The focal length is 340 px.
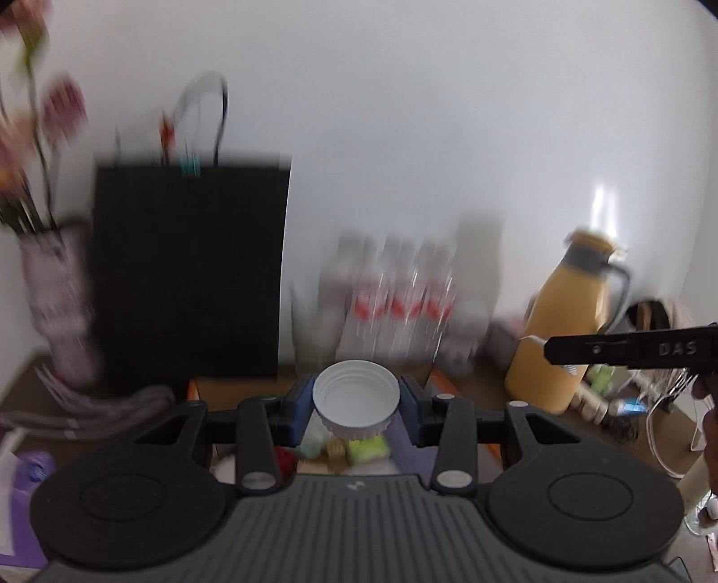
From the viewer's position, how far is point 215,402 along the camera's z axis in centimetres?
36.9

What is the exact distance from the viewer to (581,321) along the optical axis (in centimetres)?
43.8

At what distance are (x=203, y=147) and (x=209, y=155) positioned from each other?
0.015 m

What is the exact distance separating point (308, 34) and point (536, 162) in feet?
1.517

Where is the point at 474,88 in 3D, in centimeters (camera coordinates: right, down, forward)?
(19.1, -35.1, 45.0)

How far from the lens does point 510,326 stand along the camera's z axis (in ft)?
2.067

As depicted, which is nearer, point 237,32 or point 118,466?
point 118,466

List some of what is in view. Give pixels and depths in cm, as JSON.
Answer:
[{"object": "green packet", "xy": [368, 449], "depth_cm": 37.7}, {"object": "white ribbed jar lid", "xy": [357, 397], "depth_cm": 12.4}, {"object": "orange-rimmed container", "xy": [194, 388], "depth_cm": 35.0}]

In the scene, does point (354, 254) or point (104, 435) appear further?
point (354, 254)

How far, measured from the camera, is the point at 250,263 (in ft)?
1.212

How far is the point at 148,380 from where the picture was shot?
0.386 m

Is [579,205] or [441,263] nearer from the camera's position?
[441,263]

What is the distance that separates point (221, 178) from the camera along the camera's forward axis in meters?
0.330

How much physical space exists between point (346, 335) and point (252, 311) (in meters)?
0.178

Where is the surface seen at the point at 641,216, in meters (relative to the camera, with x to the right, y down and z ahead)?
(0.836, -0.250, 0.703)

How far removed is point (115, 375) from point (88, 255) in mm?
168

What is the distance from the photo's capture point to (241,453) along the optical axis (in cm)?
6.9

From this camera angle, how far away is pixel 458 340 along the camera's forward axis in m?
0.591
